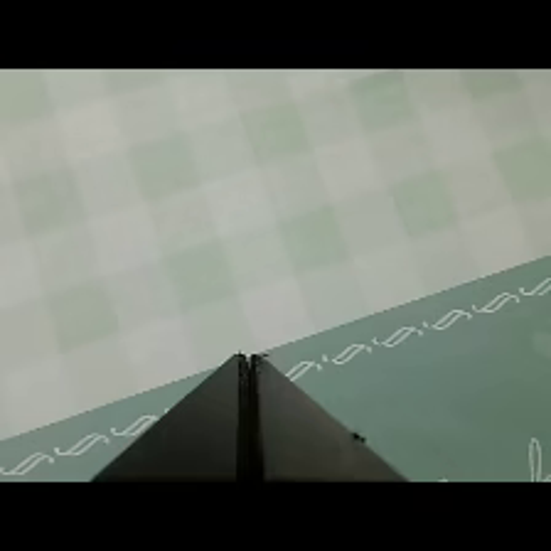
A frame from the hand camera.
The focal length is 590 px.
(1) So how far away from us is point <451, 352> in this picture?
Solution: 38.3cm
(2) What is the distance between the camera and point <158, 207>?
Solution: 38.9cm
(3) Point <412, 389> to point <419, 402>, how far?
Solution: 0.9cm
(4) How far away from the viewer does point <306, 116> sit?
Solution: 40.5cm
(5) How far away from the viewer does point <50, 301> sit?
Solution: 37.5cm
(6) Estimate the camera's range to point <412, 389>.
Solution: 37.8cm
